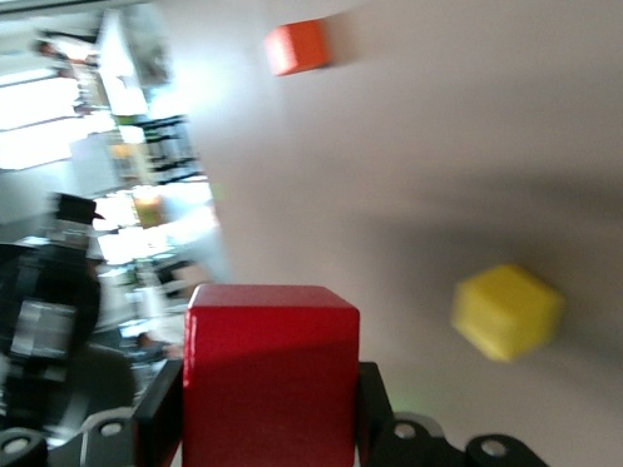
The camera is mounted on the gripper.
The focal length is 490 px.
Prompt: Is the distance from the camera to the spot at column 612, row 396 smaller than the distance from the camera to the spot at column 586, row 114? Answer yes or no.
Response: No

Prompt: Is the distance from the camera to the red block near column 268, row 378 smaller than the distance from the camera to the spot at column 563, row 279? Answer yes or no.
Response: Yes

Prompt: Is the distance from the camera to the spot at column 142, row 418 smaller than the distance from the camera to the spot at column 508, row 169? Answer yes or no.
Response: Yes

